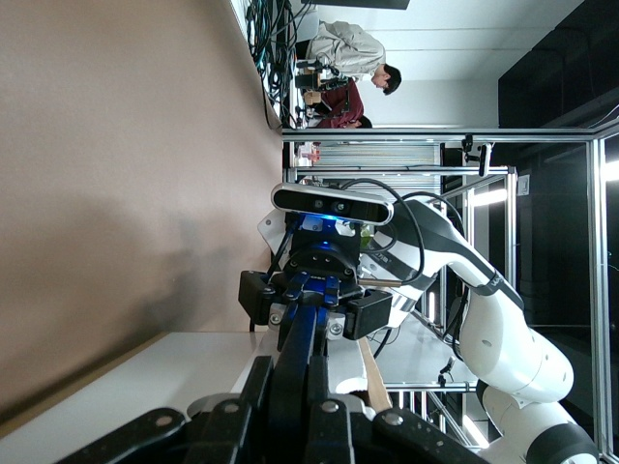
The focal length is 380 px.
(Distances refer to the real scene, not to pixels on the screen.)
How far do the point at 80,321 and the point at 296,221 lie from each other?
188 mm

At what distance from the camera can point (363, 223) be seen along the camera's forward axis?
0.328 m

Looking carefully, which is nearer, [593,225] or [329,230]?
[329,230]

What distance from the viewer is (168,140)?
41.6 cm

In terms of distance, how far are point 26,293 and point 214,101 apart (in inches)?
17.53

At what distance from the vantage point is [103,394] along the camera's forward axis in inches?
9.40

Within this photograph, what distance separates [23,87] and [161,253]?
0.209 meters

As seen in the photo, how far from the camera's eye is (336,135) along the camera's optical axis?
55.57 inches

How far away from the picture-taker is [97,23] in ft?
0.934

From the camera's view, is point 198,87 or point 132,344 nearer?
point 132,344

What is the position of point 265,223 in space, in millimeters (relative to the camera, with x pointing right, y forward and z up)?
(-50, 397, 13)

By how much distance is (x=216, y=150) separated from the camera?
0.600 meters

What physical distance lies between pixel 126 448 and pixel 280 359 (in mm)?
64

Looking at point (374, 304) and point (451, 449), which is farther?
point (374, 304)

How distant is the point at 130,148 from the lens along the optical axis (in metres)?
0.333

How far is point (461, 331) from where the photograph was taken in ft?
1.997

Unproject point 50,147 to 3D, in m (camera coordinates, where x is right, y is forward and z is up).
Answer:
(-0.167, 0.236, 0.057)

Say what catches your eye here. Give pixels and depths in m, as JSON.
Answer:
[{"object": "handle", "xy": [303, 348], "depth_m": 0.158}]
